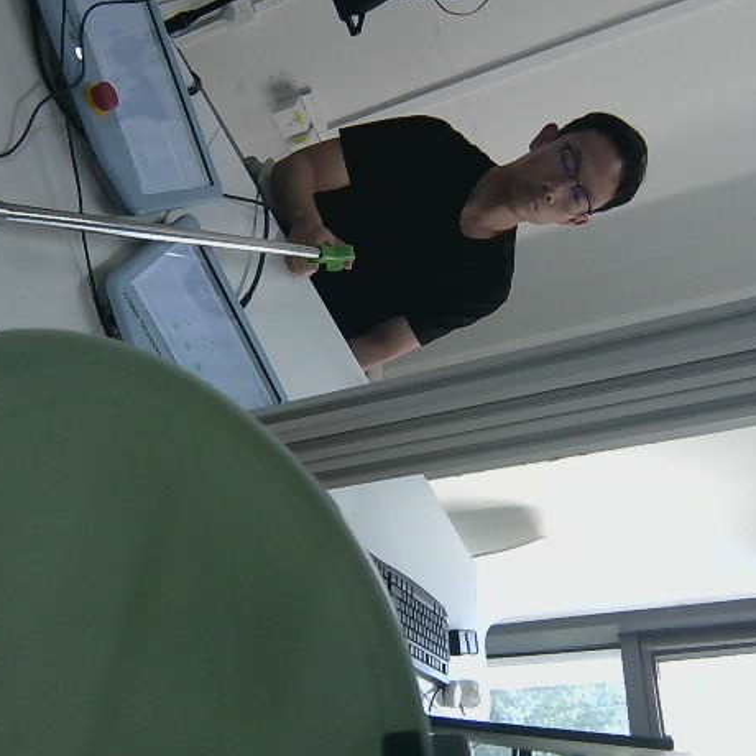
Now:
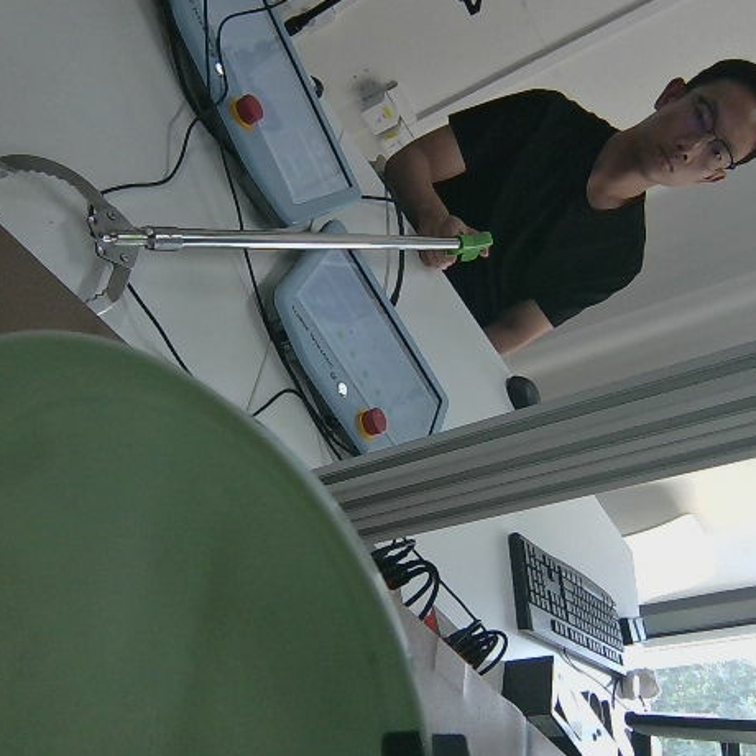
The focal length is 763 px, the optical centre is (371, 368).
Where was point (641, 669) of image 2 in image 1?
[466, 680]
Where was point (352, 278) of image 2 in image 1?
[199, 273]
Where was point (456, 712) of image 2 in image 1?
hidden
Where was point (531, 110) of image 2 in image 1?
[414, 135]
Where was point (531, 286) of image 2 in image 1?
[403, 304]
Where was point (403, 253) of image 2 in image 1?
[264, 256]
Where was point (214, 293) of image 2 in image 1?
[40, 270]
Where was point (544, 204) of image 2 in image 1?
[421, 226]
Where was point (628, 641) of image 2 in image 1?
[455, 652]
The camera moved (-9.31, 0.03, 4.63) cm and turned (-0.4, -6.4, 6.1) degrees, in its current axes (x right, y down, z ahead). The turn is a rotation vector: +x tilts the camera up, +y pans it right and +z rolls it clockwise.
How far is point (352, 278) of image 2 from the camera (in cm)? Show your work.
In image 1: (199, 273)
Lens distortion: small
Corrected for the turn = (199, 273) rotated by (0.4, 6.4, -6.1) degrees = (277, 283)
Shift in x = 277 - 352 = -75 px
Pixels from centre = 277 - 371 = -94 px
Depth = (focal length × move right - pixels from centre × move ahead) / shift = (763 × (-9.31) - (-94) × 4.63) / (-75) = (-7103.53 - (-435.22)) / (-75) = -6668.31 / (-75) = 88.9 cm
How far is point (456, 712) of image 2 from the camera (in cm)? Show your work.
In image 1: hidden, so can't triangulate
Depth by eye ≈ 65.8 cm
